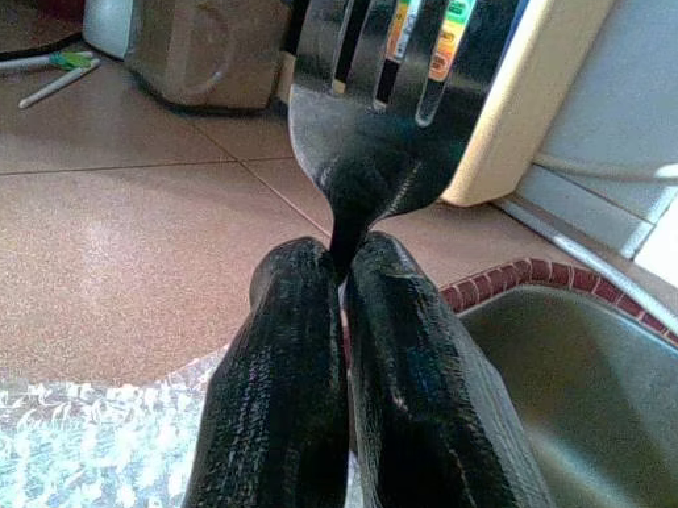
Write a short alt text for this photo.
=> Two dark gripper fingers hold a fork over a tiled counter next to a sink.
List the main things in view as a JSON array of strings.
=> ["fork", "gripper fingers", "tiled counter", "sink", "bubble wrap", "cream-coloured object", "brownish container", "white stick-like items"]
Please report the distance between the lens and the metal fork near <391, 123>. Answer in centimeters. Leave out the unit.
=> 9.8
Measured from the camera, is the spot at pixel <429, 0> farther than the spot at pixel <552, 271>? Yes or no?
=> No.
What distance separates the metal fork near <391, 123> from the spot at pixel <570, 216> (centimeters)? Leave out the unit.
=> 44.0
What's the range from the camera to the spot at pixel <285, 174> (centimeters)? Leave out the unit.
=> 40.2
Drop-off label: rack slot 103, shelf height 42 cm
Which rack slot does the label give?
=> Slot 103
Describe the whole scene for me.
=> A gripper with two dark fingers is holding a fork upright above a brownish tiled counter. A metal sink with a dark red tiled edge is on the right, and clear, shiny plastic that looks like bubble wrap lies at the lower left. Some containers and a cream-coloured object stand towards the back.
